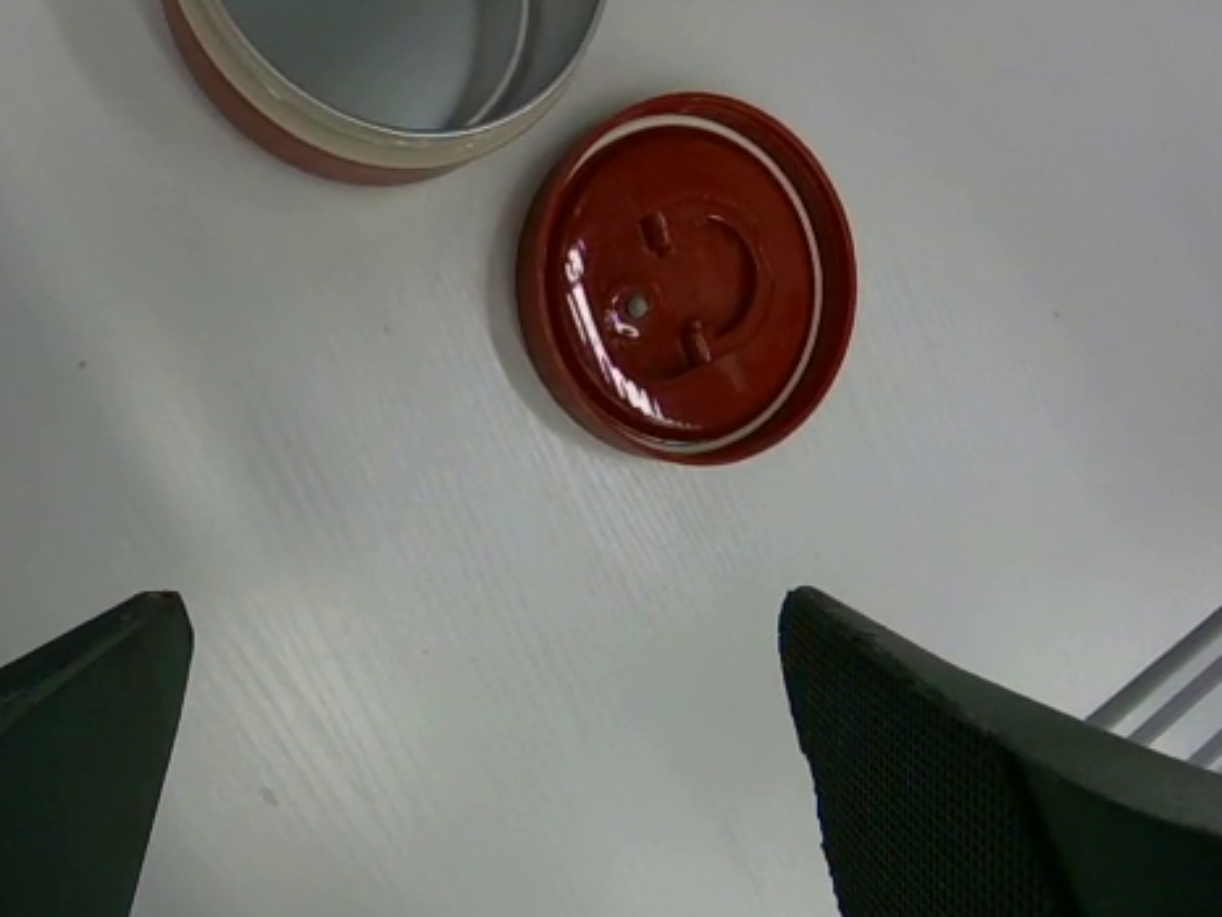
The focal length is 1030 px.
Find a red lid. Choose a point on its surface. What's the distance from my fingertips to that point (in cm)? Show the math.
Where the fingertips would meet: at (474, 617), depth: about 14.9 cm
Red lid: at (684, 248), depth: about 33.3 cm
Ahead = object depth - fingertip depth = 33.3 - 14.9 = 18.4 cm
Right of the fingertips: about 6.9 cm
Down from the fingertips: about -9.6 cm
Straight-line distance = sqrt(ahead^2 + right^2 + down^2) = sqrt(18.4^2 + 6.9^2 + (-9.6)^2) = 21.9 cm
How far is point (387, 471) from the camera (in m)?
0.308
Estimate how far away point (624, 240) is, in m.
0.325
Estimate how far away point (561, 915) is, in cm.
33.8
